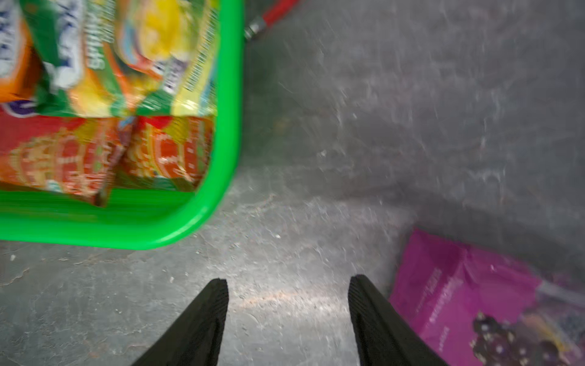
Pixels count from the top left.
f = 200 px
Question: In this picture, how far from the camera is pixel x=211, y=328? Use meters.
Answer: Pixel x=211, y=328 sits about 0.075 m away.

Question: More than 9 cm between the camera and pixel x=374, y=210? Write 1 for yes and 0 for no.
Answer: 1

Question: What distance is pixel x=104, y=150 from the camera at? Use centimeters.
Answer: 17.2 cm, roughly.

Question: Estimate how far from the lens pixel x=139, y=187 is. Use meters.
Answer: The camera is 0.194 m from pixel x=139, y=187.

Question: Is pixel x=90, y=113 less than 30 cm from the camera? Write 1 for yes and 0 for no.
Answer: 1

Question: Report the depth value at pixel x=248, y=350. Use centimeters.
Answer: Pixel x=248, y=350 sits about 21.2 cm away.

